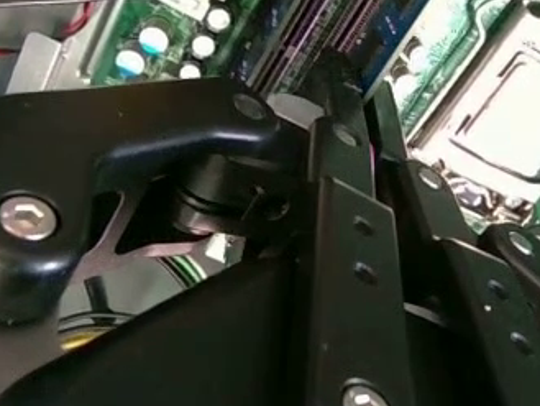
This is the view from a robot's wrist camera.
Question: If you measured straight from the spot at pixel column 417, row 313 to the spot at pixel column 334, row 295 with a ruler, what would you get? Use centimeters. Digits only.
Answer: 2.2

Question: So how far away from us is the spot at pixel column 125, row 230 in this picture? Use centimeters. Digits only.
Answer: 11.4

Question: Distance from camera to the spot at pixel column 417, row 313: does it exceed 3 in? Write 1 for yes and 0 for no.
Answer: 1

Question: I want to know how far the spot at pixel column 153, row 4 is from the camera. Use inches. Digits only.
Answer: 6.7

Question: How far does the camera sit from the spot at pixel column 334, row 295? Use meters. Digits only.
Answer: 0.082

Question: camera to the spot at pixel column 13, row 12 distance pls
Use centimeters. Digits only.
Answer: 18.9

